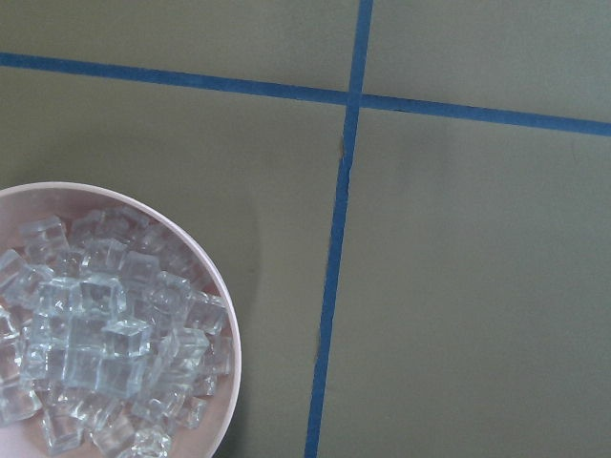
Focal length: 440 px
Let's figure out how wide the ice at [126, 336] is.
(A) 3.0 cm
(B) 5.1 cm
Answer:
(A) 3.0 cm
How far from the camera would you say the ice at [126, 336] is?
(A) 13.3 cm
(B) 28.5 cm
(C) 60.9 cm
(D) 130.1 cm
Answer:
(B) 28.5 cm
